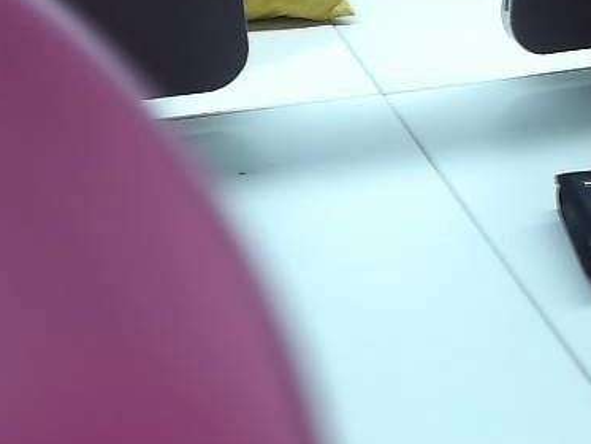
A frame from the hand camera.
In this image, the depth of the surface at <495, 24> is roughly 69.3 cm.
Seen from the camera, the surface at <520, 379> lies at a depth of 29.1 cm.
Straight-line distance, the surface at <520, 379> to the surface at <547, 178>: 18.1 cm.
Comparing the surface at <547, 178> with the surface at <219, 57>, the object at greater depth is the surface at <219, 57>.
